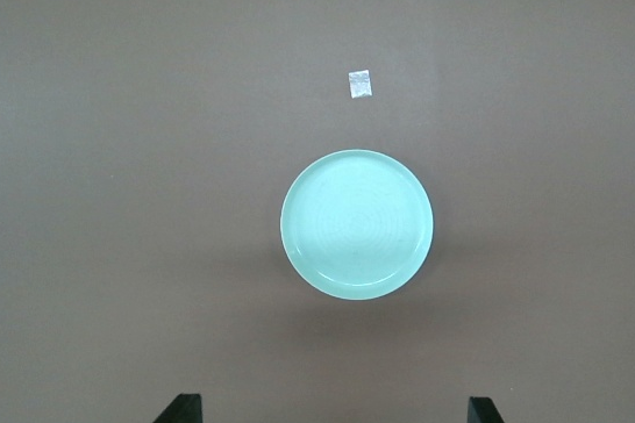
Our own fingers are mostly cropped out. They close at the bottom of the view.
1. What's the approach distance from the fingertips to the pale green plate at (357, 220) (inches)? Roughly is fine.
16
